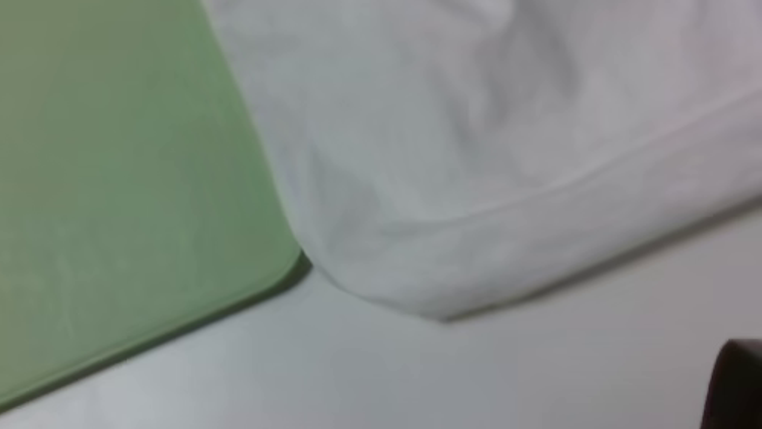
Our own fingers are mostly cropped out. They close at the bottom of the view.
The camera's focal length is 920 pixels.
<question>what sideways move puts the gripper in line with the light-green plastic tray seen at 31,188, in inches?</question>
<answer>Left 5.0 inches</answer>
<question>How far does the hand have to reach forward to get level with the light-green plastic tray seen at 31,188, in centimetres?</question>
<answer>32.8 centimetres</answer>
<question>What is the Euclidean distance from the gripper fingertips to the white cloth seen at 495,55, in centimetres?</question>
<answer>35.4 centimetres</answer>
